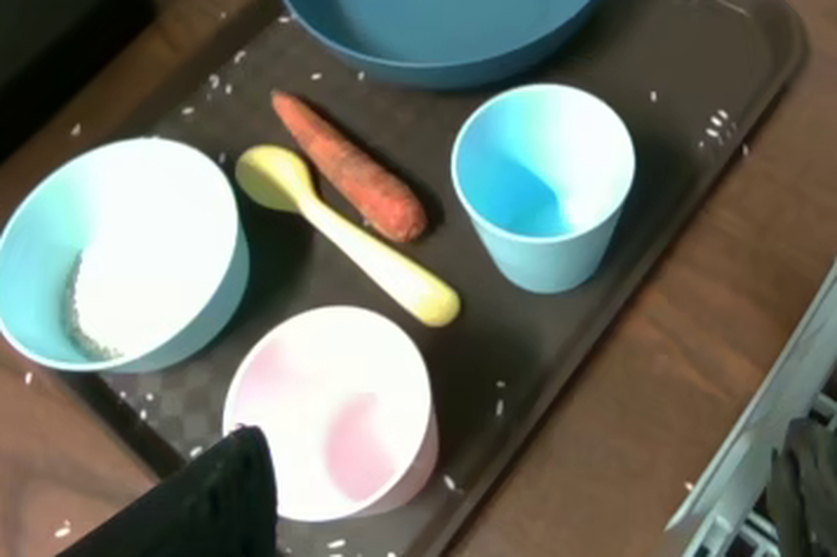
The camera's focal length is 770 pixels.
(1) how much distance between gripper fingers and the carrot stick seen at <372, 189>
A: 19.7 cm
B: 30.3 cm
Solution: B
(2) Lateral offset direction of the brown tray seen at <687, 52> relative to the TCP: left or right?
A: left
B: right
Solution: B
(3) What forward advance puts the fingertips level with the brown tray seen at <687, 52>?
A: 37.0 cm
B: 4.2 cm
C: 17.9 cm
D: 8.7 cm
Solution: A
